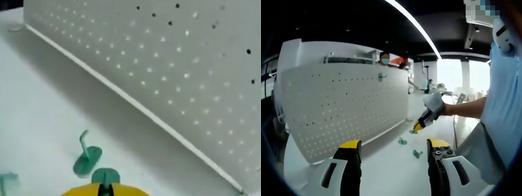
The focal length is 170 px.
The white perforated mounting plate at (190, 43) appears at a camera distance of 19.9 cm.
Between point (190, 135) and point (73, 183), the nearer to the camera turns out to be point (73, 183).
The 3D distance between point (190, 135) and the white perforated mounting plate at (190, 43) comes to 14.2 cm.
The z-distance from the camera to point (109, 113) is 26.6 cm.
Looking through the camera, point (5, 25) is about 38.6 cm away.
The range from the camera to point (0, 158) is 15.0 cm.
